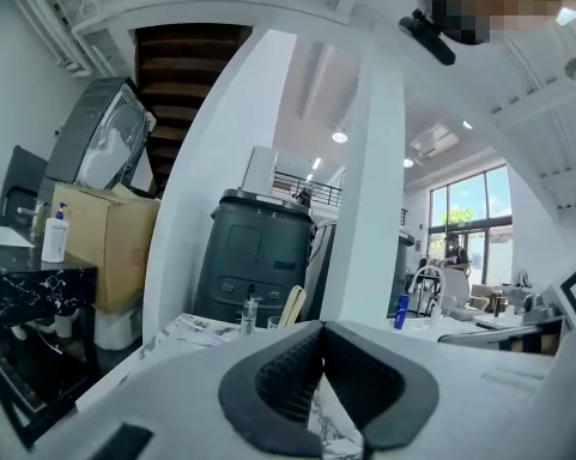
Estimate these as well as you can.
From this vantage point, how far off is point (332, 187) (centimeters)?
623.0 centimeters
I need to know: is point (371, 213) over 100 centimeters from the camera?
No
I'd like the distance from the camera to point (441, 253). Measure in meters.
4.601 meters
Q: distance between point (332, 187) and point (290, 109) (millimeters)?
3017 millimeters
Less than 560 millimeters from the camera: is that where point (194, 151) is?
No
